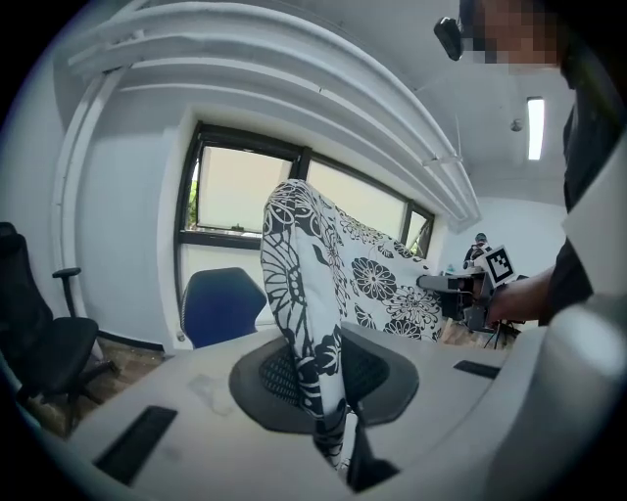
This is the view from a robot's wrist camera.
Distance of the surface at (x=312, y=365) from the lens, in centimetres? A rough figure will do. 7 centimetres.
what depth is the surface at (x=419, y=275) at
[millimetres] 264 millimetres.
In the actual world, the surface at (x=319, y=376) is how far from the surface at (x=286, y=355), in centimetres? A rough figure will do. 2 centimetres.
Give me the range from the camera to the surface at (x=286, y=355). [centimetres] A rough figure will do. 7 centimetres.
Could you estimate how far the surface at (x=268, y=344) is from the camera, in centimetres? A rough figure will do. 7 centimetres.
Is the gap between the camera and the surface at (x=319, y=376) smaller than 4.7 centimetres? No.
